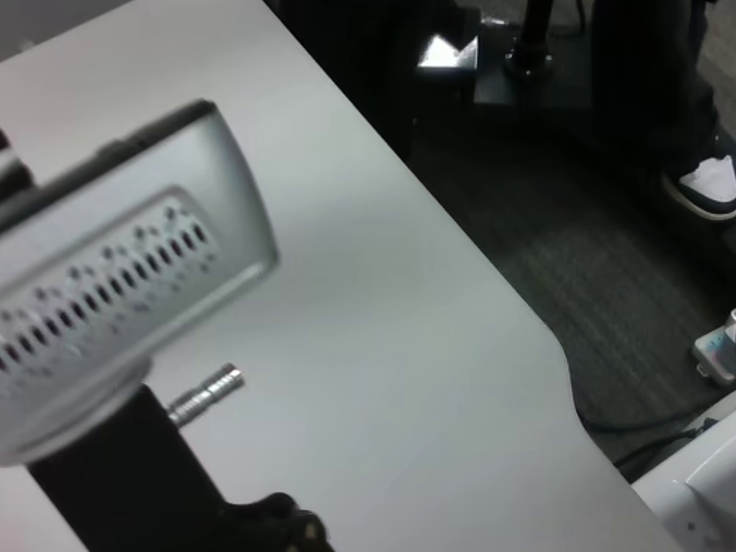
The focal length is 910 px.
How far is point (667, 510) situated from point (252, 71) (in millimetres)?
641

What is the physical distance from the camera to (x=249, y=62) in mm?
646

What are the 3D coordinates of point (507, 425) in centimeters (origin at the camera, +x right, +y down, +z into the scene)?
(7.8, 8.4, 50.9)

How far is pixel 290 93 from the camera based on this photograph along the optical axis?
631 mm

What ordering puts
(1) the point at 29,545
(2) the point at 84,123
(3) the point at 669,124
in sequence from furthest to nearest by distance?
1. (3) the point at 669,124
2. (2) the point at 84,123
3. (1) the point at 29,545

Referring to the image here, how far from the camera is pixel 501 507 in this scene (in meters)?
0.487

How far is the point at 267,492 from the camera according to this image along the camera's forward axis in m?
0.492

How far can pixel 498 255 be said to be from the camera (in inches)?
57.54

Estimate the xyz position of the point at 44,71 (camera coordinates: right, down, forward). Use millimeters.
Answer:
(-228, -144, 644)

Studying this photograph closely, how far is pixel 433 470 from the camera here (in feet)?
1.632

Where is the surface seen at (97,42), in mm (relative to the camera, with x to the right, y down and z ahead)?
(-193, -167, 657)

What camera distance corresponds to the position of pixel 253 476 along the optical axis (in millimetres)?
497

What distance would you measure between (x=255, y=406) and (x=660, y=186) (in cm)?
102.4

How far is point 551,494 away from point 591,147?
1.092 meters

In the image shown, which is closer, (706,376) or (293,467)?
(293,467)

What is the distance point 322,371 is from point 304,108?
19.6 centimetres

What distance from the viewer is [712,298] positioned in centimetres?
141.4

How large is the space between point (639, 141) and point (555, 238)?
0.720 feet

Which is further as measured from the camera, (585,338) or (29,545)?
(585,338)

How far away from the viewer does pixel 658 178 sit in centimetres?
138.2

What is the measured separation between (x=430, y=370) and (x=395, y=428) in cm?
4.1

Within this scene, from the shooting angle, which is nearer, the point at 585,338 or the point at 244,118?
the point at 244,118

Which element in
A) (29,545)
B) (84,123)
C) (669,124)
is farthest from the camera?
(669,124)
